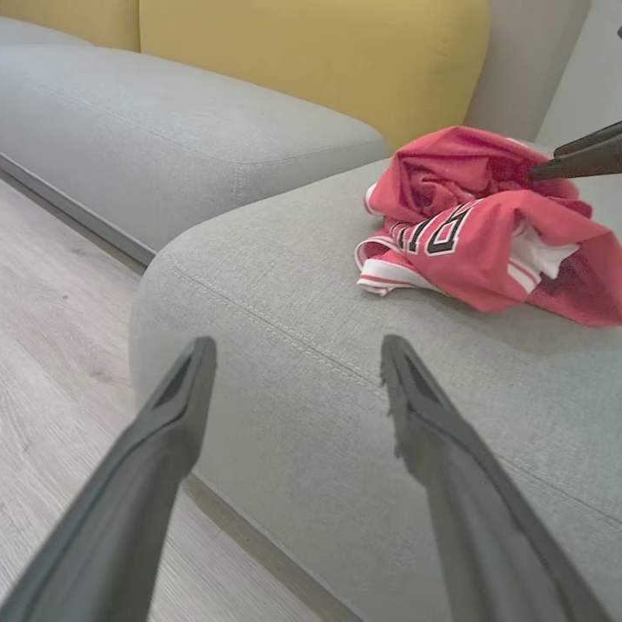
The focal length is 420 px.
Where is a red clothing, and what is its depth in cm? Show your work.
Position in the image: (494, 267)
Endpoints: (363, 201), (621, 244)
Size in pixels = sqrt((621 - 363)^2 + (244 - 201)^2) = 262 px
Actual size: about 20.1 cm
Distance = focal length * actual size / size in pixels = 420 * 20.1 / 262 = 32.2 cm
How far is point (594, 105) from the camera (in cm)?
115.3
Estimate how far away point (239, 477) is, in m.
0.404
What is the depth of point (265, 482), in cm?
38.0
